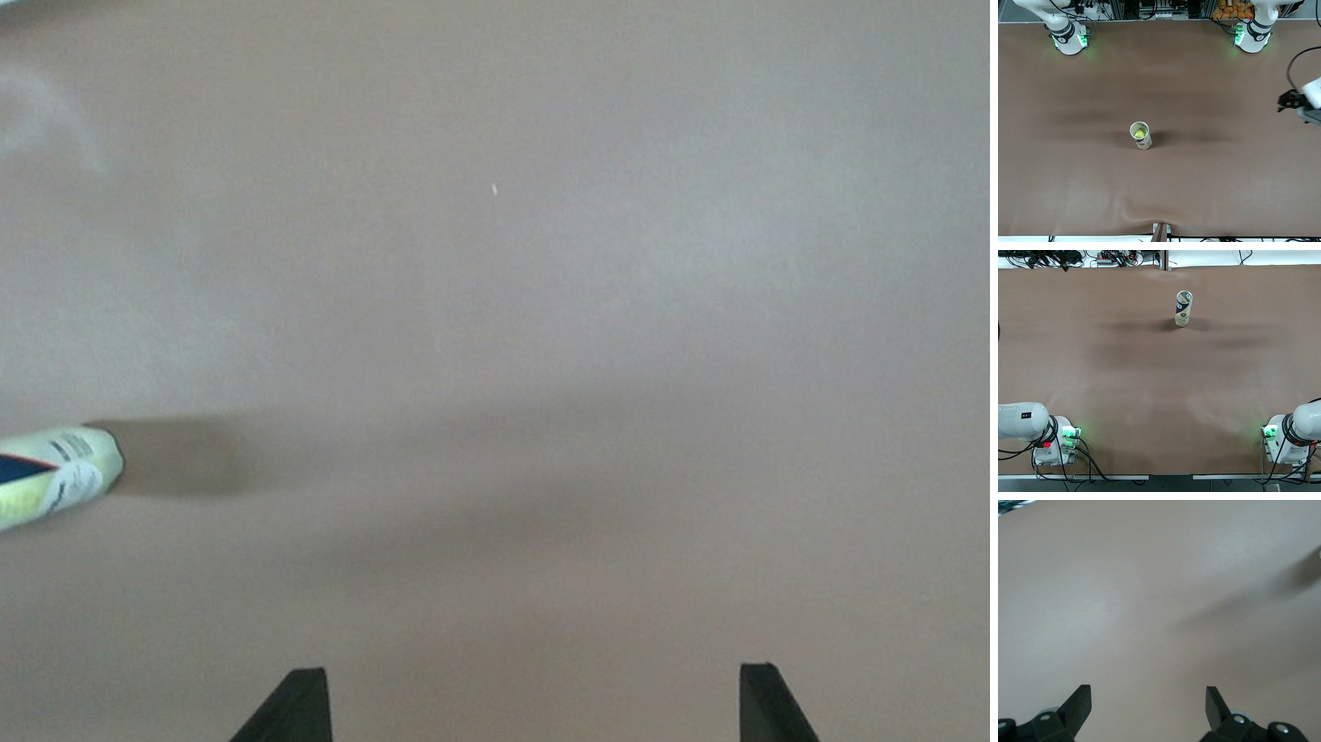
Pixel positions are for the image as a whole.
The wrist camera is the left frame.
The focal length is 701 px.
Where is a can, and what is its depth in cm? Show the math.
Location: (58, 472)
Opposite edges: (46, 430), (65, 509)
Size in the image = √((65 - 46)² + (509 - 430)²) = 81 px
Real size ≈ 7.1 cm
Distance = focal length × real size / size in the image = 701 × 7.1 / 81 = 61.4 cm
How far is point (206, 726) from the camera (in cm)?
71.8
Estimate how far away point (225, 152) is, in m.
0.619
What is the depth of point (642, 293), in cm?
62.2
